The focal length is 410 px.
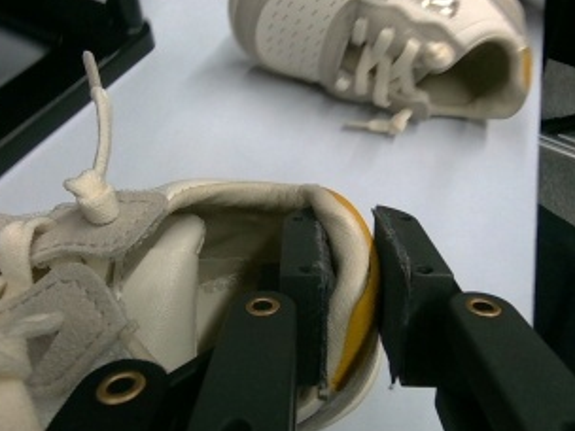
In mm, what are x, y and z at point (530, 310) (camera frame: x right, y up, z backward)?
(106, -42, -172)

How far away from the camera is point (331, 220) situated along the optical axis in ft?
0.304

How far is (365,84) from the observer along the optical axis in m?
0.207

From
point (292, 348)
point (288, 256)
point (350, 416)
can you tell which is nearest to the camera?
point (292, 348)

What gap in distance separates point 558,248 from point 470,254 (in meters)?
0.137

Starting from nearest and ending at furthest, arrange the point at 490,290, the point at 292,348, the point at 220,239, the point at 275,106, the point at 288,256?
the point at 292,348, the point at 288,256, the point at 220,239, the point at 490,290, the point at 275,106

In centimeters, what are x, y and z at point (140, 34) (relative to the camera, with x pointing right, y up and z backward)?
(-8.2, 10.1, -23.3)

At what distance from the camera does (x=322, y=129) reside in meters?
0.220

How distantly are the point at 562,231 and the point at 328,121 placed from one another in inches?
7.89

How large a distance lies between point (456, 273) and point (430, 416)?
0.206 feet

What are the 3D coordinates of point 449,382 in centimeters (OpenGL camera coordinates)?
(2.9, -3.0, -7.1)

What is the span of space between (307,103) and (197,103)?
0.197 ft

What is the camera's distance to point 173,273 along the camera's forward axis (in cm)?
9.1

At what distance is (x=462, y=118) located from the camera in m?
0.237

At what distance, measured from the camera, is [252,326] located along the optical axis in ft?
0.216

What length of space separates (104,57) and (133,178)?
7.5 cm

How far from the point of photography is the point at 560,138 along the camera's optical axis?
1.256 metres

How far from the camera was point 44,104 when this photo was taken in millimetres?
194

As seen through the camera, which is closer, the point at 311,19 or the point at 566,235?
the point at 311,19

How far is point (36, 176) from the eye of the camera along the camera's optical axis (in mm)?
187

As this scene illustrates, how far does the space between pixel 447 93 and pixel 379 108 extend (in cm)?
3.9

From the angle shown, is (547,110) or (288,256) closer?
(288,256)

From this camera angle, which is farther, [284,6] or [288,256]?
[284,6]
